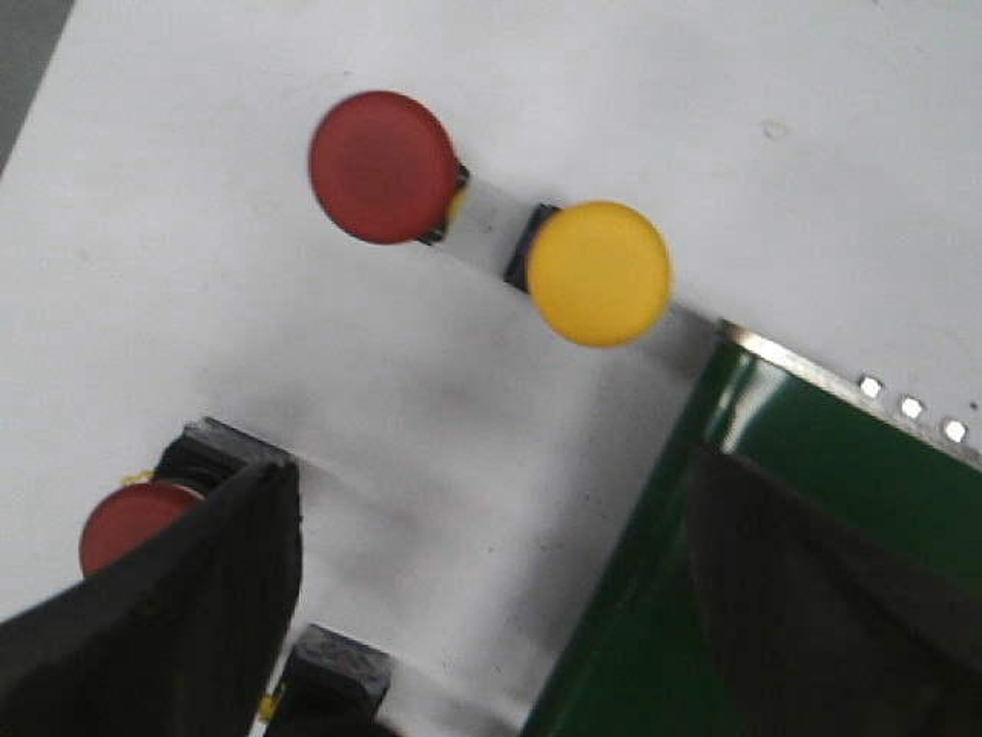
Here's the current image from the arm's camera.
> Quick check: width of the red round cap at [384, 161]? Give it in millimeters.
Roughly 38 millimeters.
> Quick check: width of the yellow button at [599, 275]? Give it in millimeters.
Roughly 38 millimeters.
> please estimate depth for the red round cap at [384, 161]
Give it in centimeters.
The red round cap at [384, 161] sits about 19.5 centimeters away.
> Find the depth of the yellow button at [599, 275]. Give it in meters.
Roughly 0.200 meters from the viewpoint.
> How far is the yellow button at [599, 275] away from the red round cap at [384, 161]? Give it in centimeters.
About 6.4 centimeters apart.
